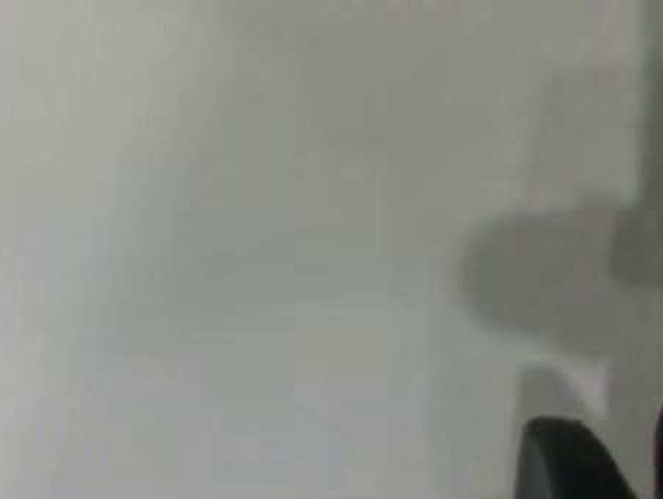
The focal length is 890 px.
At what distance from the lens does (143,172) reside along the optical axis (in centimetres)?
24.0

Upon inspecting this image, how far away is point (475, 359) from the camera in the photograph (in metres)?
0.21

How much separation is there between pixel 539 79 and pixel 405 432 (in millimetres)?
89

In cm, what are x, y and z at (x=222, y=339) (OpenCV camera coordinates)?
(-2.8, 2.3, 23.0)

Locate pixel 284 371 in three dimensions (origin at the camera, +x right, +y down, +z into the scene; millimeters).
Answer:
(-12, 31, 225)

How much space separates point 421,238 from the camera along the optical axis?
21.2 centimetres

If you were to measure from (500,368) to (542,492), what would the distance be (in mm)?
97

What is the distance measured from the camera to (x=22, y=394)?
0.810ft

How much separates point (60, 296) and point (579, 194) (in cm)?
13.9

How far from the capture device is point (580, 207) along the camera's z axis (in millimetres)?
206

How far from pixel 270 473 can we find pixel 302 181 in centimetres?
7.4

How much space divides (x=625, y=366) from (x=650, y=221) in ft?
0.11

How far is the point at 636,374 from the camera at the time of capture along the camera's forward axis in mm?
199

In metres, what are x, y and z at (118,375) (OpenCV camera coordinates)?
(-0.057, 0.034, 0.239)

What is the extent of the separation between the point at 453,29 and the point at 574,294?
6.9cm

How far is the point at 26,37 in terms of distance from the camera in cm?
25.3

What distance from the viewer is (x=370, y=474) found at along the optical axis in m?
0.22

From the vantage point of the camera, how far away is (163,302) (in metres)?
0.24
